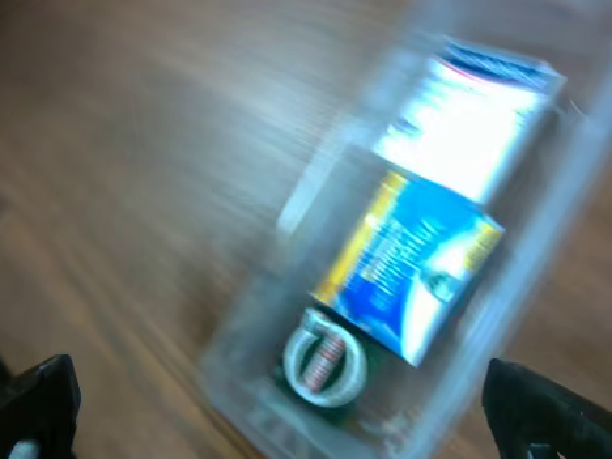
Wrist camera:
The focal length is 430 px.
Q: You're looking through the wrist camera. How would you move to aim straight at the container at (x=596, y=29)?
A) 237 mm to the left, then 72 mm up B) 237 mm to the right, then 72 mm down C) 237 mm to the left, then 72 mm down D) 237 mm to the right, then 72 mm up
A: D
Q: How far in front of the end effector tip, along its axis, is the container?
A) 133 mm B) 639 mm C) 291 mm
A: C
